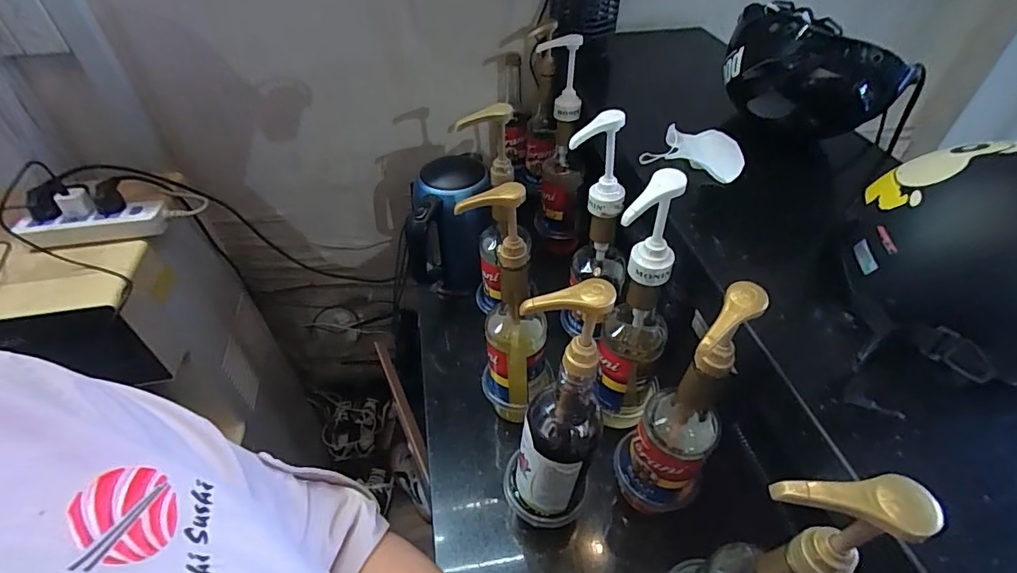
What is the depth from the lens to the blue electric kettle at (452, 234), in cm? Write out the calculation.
Opposite edges: (450, 155), (450, 295)
True size across the view ≈ 24.4 cm
Size in the image = 295 − 155 = 140 px
Focal length ≈ 480 px
Depth = focal length × true size / size in the image = 480 × 24.4 / 140 = 83.7 cm
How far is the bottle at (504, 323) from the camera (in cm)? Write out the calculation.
Opposite edges: (486, 191), (522, 421)
True size across the view ≈ 28.7 cm
Size in the image = √((522 − 486)² + (421 − 191)²) = 233 px
Depth = focal length × true size / size in the image = 480 × 28.7 / 233 = 59.1 cm
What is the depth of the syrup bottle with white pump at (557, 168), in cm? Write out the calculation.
Opposite edges: (560, 37), (558, 254)
True size across the view ≈ 37.8 cm
Size in the image = √((560 − 558)² + (254 − 37)²) = 217 px
Depth = focal length × true size / size in the image = 480 × 37.8 / 217 = 83.6 cm
